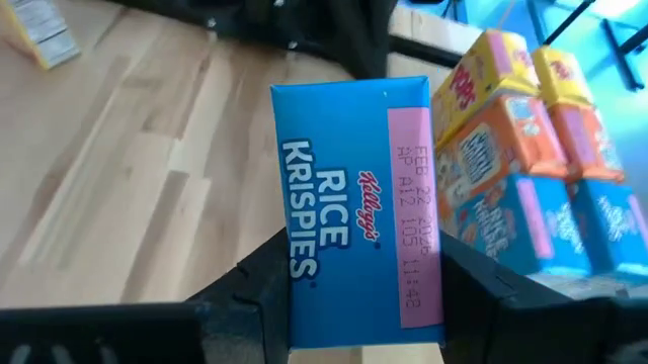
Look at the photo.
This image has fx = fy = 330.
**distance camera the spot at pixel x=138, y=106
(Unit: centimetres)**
I'd estimate 36.6 centimetres.

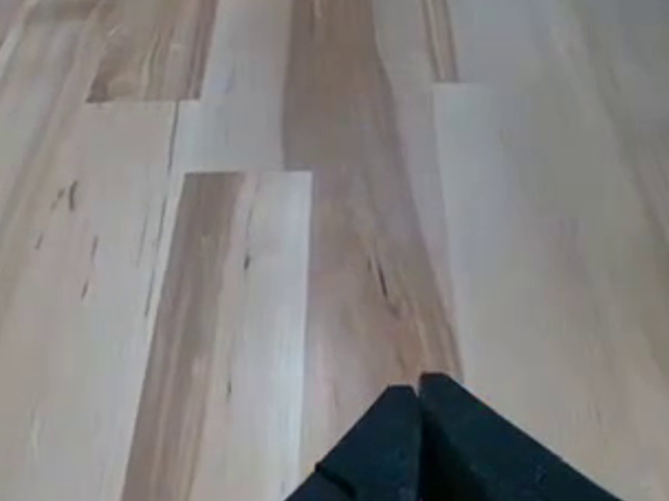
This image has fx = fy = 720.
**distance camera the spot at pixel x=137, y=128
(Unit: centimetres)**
I'd estimate 26.6 centimetres.

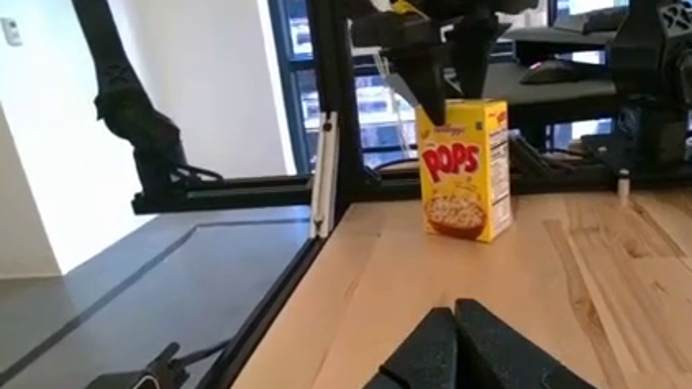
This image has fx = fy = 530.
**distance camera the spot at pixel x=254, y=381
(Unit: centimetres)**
I'd estimate 32.3 centimetres.

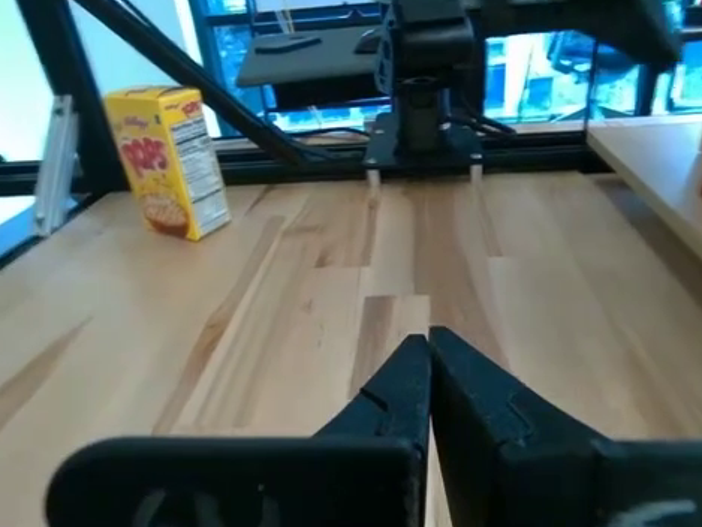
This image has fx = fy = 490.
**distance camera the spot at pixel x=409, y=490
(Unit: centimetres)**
I'd estimate 3.6 centimetres.

